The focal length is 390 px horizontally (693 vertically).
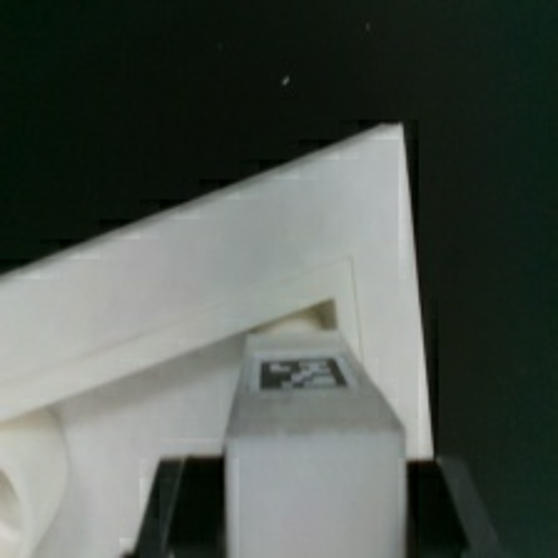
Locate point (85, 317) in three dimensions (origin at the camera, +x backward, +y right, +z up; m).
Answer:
(-0.134, -0.067, -0.008)

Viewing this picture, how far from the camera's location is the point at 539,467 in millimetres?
169

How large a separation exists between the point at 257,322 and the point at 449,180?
0.272 ft

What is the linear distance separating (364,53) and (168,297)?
8.9 cm

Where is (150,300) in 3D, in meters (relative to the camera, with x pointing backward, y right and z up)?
(-0.133, -0.045, -0.005)

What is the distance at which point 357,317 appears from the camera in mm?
133

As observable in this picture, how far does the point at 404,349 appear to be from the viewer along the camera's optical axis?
134 millimetres

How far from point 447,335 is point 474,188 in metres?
0.035

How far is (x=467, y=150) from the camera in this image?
0.505ft

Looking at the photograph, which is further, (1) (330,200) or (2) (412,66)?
(2) (412,66)

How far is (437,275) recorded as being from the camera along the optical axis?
6.29 inches

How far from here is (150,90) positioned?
15.3 cm

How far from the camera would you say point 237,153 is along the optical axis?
15.5cm

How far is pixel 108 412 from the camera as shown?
0.165 metres

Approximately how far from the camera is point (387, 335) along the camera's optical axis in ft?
0.437

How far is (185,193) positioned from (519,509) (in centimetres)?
16.1

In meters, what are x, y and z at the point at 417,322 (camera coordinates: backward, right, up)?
(-0.132, 0.045, -0.009)

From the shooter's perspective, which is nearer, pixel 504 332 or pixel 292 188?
pixel 292 188

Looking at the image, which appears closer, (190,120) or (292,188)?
(292,188)

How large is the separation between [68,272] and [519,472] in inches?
7.23

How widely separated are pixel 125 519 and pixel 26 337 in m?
0.062
